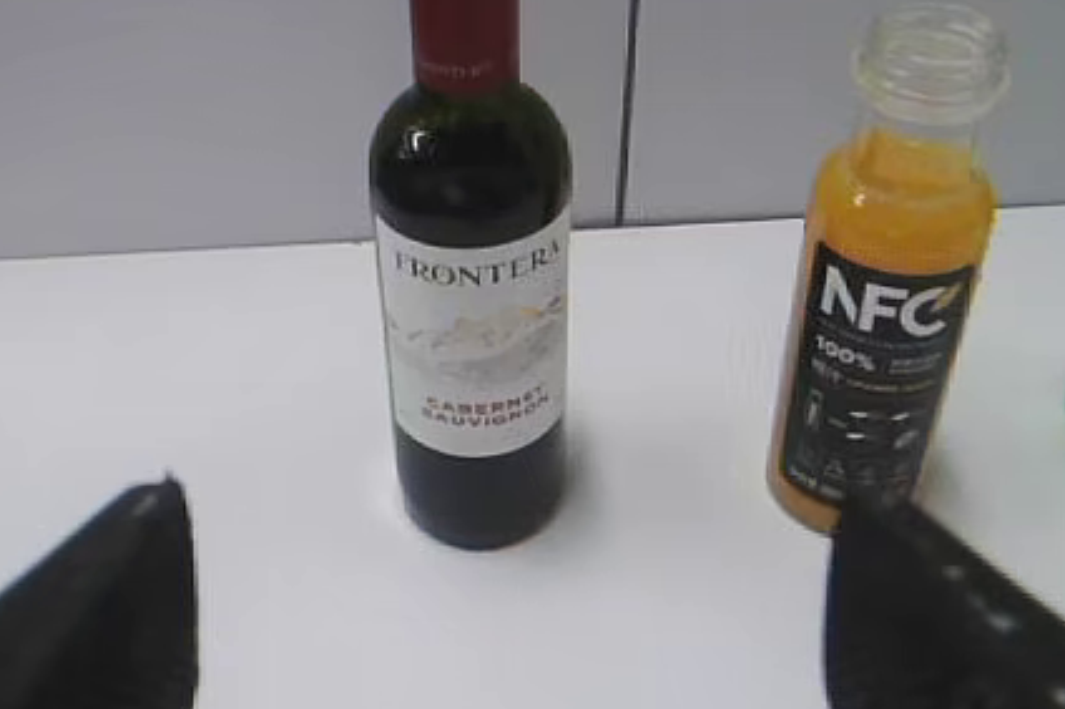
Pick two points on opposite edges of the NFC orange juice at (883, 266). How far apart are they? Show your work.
Actual size ≈ 5.0 cm
Edges: (803, 245), (971, 290)
Apparent size = √((971 − 803)² + (290 − 245)²) = 174 px
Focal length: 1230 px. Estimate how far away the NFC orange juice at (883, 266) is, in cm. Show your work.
Distance = focal length × actual size ÷ apparent size = 1230 × 5.0 ÷ 174 = 35.3 cm
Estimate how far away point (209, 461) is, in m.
0.49
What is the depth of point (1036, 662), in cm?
8.5
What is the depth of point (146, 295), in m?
0.58
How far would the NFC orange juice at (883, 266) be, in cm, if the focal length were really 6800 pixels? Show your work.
Distance = focal length × actual size ÷ apparent size = 6800 × 5.0 ÷ 174 = 195.4 cm
